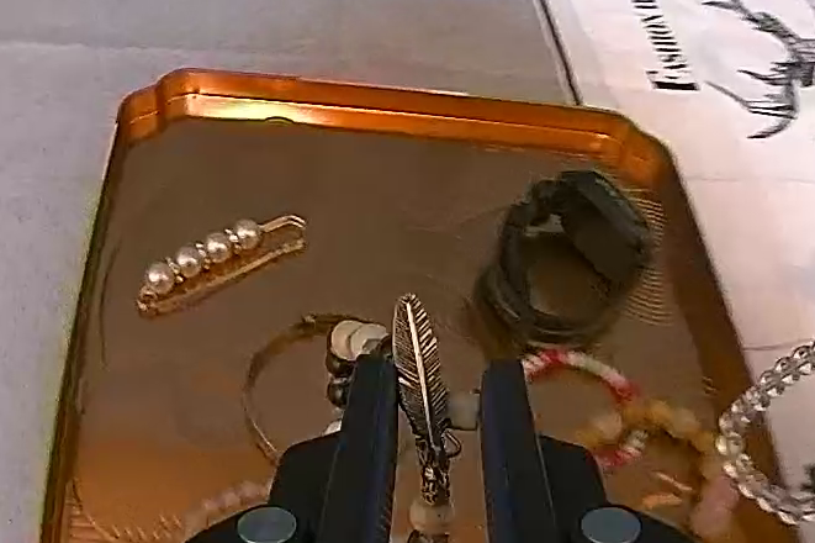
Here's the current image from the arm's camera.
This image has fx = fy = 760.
Of the two ends of the x-interval covering the dark watch and the pearl hair clip, which, right or left, is set by the pearl hair clip? Left
If the dark watch were stacked directly on top of the pearl hair clip, which way would the dark watch have to shift sideways in the image: right or left? Left
Under the rule 'ignore the pearl hair clip unless it is the farther of it and the metal feather pendant from the lens', is the pearl hair clip ignored? No
Would the metal feather pendant lead if the metal feather pendant and the pearl hair clip got reeled in toward the camera together? Yes
